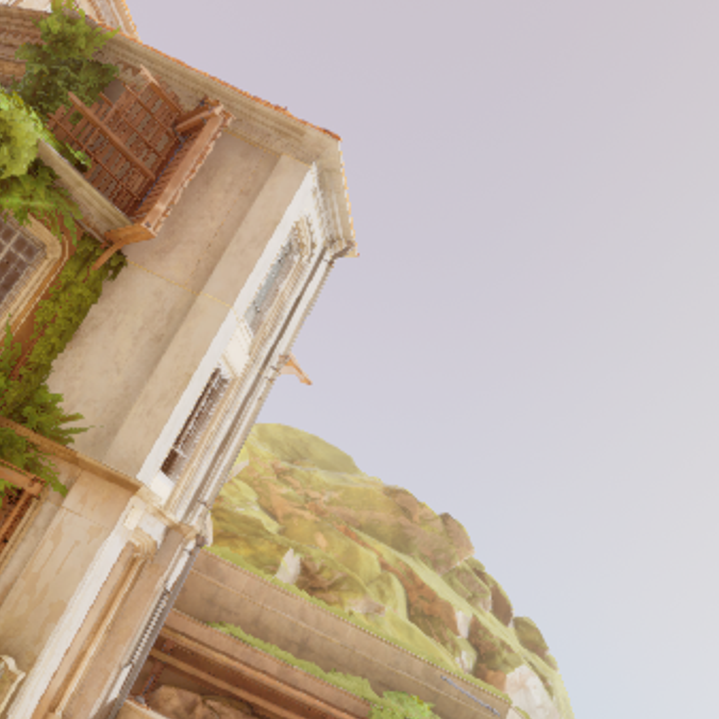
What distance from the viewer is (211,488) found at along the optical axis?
1486 cm

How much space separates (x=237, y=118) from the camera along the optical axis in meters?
15.1

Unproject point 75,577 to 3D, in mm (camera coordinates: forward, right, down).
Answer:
(10818, -4727, 3607)

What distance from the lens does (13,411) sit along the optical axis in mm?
11739

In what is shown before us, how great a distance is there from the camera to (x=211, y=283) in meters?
13.5

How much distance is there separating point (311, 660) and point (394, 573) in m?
10.2

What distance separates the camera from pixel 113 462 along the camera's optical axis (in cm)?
1176

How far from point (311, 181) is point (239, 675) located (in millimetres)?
11308

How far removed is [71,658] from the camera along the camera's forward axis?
1244 centimetres

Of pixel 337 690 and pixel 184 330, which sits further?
pixel 337 690

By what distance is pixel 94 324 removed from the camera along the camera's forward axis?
504 inches

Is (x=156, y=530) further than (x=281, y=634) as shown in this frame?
No

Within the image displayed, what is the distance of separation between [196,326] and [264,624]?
319 inches

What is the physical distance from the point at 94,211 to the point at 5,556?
6550 mm

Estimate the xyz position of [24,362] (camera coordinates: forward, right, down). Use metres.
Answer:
(12.00, -6.12, 0.07)

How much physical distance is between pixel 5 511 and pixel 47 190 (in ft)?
19.2

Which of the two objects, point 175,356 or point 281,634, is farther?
point 281,634

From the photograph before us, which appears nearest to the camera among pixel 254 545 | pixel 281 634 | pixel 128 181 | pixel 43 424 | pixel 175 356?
pixel 43 424

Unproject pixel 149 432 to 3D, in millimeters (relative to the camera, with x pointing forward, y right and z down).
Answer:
(12107, -3857, 1349)

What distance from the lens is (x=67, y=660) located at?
12.4 meters

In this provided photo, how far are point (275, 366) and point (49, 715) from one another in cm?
857

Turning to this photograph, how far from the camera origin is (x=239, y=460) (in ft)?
89.8

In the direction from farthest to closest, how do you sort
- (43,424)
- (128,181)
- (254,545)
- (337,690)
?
(254,545) > (337,690) > (128,181) > (43,424)
